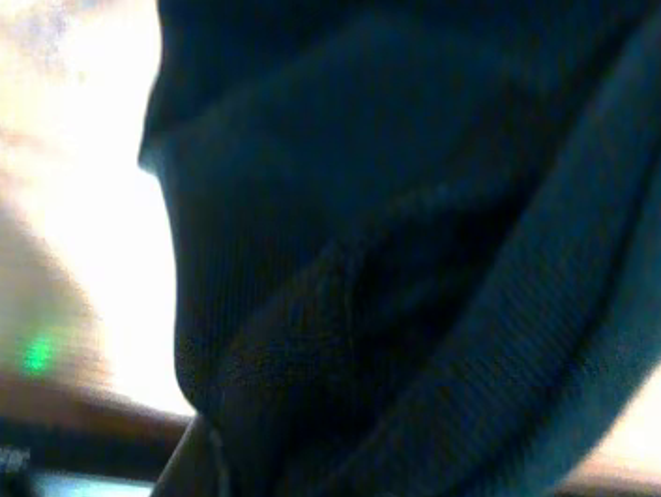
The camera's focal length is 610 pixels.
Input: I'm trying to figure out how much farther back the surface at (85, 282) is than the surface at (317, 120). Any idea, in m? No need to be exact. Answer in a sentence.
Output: The surface at (85, 282) is farther by 0.05 m.
